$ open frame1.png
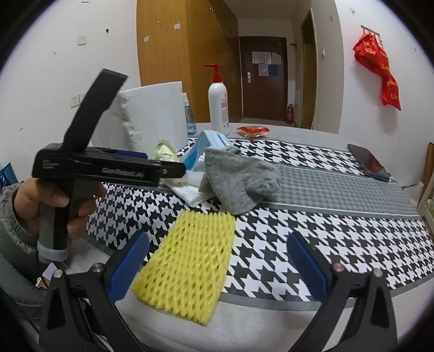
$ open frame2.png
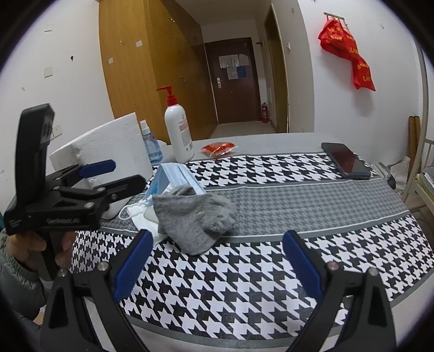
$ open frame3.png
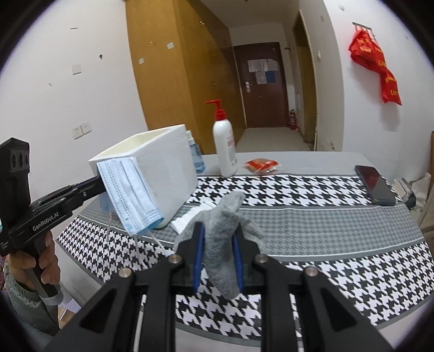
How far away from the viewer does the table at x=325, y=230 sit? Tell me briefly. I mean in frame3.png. About 8.9 inches.
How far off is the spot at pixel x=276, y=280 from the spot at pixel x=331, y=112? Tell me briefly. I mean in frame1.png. The distance is about 61.9 inches.
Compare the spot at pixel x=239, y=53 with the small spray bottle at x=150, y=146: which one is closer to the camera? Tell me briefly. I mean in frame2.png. The small spray bottle at x=150, y=146 is closest.
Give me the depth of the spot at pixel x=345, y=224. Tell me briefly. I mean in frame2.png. Around 6.7 inches.
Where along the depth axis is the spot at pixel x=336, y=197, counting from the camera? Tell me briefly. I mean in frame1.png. Approximately 7.9 inches.
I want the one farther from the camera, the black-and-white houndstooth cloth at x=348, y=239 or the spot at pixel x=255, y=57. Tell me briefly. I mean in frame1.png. The spot at pixel x=255, y=57 lies farther out.
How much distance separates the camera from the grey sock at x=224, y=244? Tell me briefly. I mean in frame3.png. Approximately 4.2 inches.
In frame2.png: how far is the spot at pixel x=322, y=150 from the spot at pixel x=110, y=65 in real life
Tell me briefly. They're about 72.3 inches apart.
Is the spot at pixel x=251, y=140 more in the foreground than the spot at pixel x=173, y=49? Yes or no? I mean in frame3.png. no
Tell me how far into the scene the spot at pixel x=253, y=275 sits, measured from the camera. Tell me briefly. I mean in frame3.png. Estimated at 2.6 inches.
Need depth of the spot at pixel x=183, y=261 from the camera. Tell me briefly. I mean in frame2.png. The depth is 7.1 inches.
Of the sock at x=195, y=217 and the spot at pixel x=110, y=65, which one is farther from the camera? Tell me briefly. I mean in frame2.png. That's the spot at pixel x=110, y=65.
